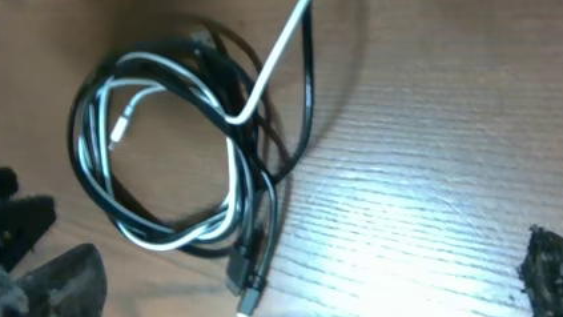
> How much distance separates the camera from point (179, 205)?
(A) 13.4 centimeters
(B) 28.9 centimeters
B
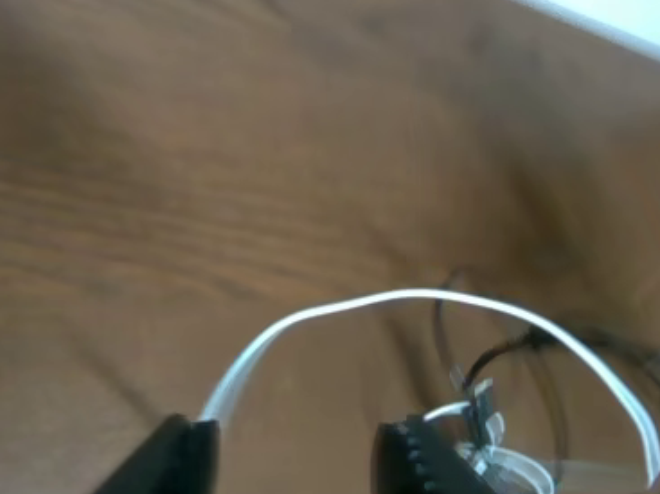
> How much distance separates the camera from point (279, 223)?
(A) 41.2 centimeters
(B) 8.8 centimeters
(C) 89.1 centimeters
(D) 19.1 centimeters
A
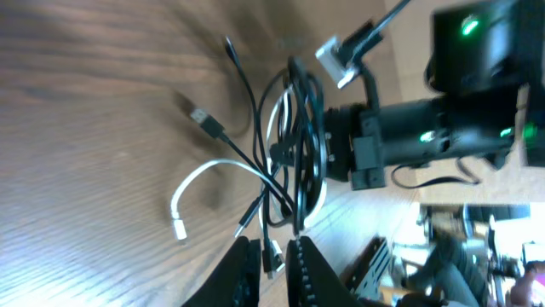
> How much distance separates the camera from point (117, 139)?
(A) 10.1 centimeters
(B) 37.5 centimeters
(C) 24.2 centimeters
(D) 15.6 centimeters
C
